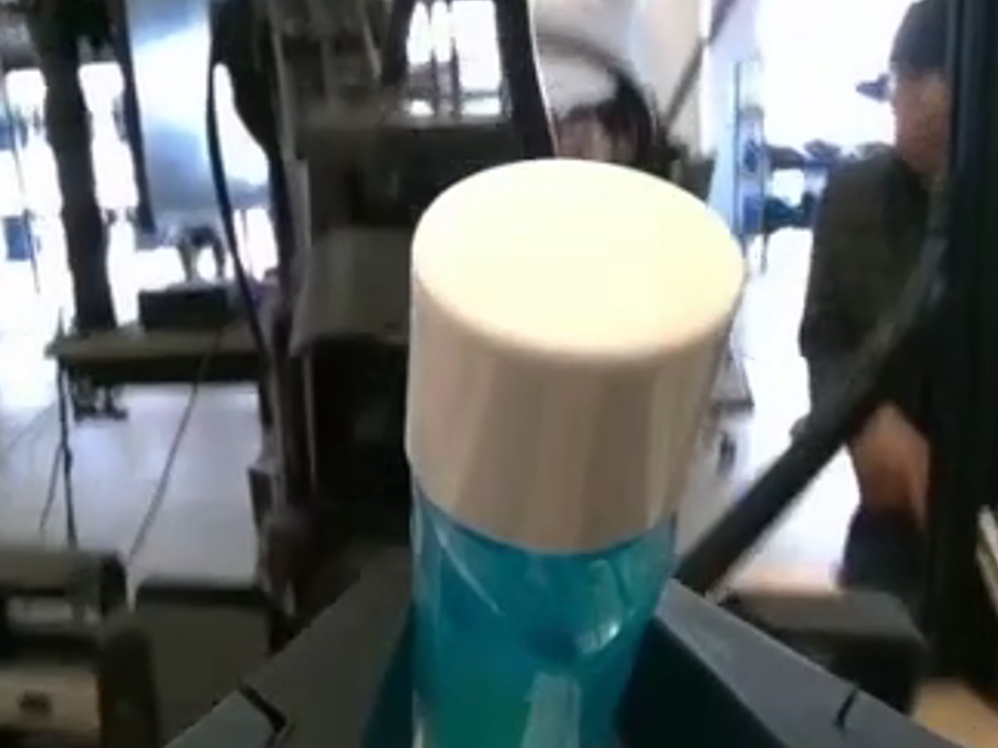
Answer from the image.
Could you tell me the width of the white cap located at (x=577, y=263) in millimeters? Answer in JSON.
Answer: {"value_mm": 20}
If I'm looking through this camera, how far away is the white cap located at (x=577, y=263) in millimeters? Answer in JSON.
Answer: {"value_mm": 63}
